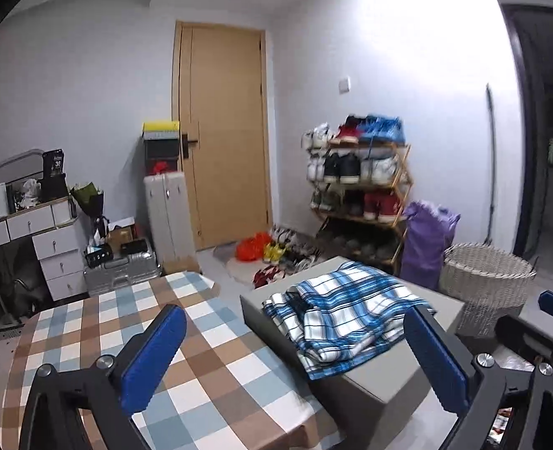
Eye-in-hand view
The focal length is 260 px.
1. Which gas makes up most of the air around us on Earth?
Nitrogen makes up most of Earth's air, at about 78 percent.
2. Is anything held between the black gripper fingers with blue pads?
No, the gripper fingers look empty.
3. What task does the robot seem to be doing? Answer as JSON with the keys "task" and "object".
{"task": "folding or handling clothing", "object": "blue, white and black plaid garment"}
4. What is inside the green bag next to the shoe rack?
The bag is purple, not green, and its contents can't be seen.
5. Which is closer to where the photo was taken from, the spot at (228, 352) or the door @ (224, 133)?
The spot at (228, 352) is nearer the lens.
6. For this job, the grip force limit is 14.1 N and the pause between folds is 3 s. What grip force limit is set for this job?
The grip force limit is 14.1 N.
